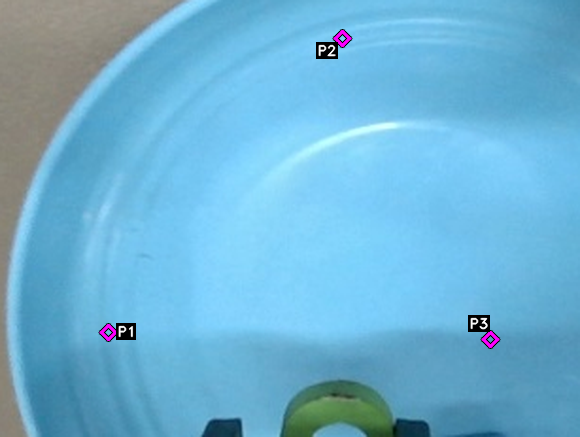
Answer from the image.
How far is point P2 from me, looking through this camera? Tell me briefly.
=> 0.163 metres or so.
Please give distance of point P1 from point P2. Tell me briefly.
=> Best guess: 0.098 metres.
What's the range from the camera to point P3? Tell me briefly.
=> Looks like 0.181 metres.
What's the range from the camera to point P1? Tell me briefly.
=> Depth: 0.198 metres.
